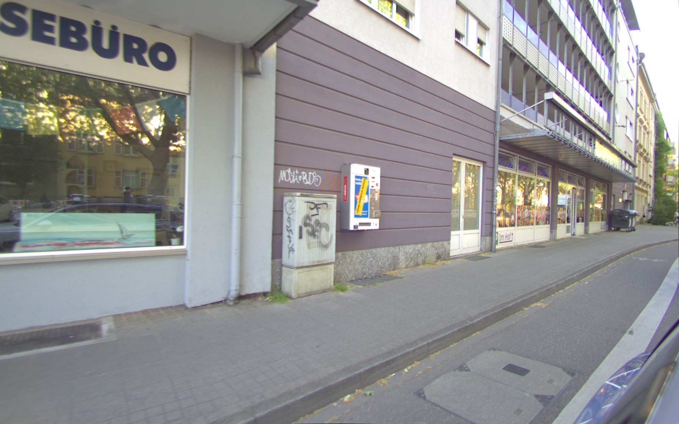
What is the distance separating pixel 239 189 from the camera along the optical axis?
4.33 meters

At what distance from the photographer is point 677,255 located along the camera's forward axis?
11.6 meters

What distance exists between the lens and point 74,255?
3.59m

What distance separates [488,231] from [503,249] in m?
1.04

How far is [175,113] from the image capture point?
4.25 metres

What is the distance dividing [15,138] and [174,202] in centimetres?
634

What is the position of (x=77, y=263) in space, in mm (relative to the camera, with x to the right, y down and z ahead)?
(-2668, 552, 3640)

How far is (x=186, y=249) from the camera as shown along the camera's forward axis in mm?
4219

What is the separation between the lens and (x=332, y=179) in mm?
5578

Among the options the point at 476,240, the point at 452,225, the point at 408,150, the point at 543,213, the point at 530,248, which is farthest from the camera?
the point at 543,213

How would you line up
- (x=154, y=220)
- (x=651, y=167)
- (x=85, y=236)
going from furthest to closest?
(x=651, y=167), (x=154, y=220), (x=85, y=236)

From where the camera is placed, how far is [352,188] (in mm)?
5573

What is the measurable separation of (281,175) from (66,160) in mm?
6100

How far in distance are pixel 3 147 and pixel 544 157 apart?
52.2ft

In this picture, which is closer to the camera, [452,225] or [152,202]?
[152,202]

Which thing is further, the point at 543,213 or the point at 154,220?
the point at 543,213

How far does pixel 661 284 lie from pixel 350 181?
679cm

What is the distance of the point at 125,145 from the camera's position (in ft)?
29.2

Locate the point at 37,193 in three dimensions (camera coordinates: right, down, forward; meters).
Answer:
(-6.92, -0.33, 8.16)

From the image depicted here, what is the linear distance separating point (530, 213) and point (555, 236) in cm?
294

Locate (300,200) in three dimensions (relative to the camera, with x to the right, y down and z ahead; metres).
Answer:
(-0.46, -0.09, 4.72)

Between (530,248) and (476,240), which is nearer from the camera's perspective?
(476,240)

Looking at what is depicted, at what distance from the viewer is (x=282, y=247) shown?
491 centimetres
